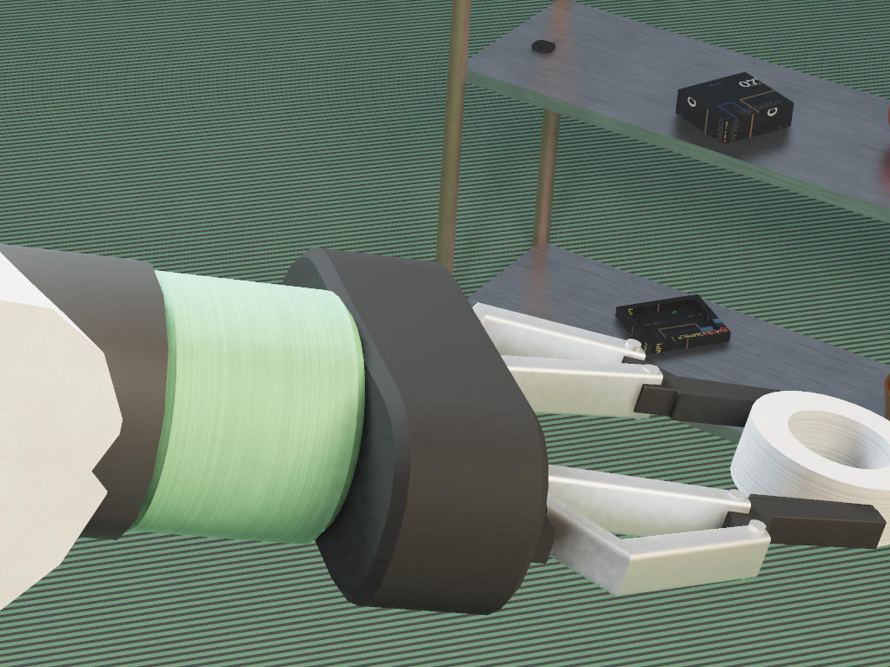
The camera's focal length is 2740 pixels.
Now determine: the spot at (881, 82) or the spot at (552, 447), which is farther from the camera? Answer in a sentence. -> The spot at (881, 82) lies farther out.
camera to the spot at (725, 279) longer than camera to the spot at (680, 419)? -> Yes
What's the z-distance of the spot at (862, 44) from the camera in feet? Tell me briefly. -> About 11.6 ft.
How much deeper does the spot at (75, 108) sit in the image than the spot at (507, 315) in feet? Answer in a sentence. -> Depth difference is 8.1 ft.
